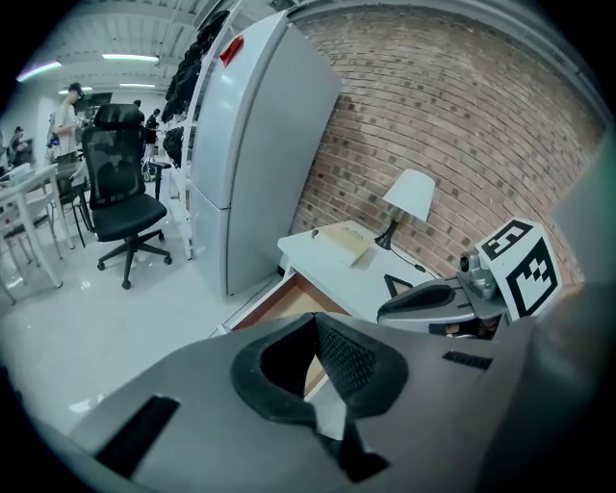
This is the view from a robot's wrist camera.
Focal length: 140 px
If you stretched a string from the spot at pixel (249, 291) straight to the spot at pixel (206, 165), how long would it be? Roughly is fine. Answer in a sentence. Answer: It comes to 34 inches.
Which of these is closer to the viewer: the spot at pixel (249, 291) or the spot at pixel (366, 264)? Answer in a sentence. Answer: The spot at pixel (366, 264) sits closer.
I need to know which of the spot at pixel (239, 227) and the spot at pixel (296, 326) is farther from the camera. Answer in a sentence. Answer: The farther one is the spot at pixel (239, 227).
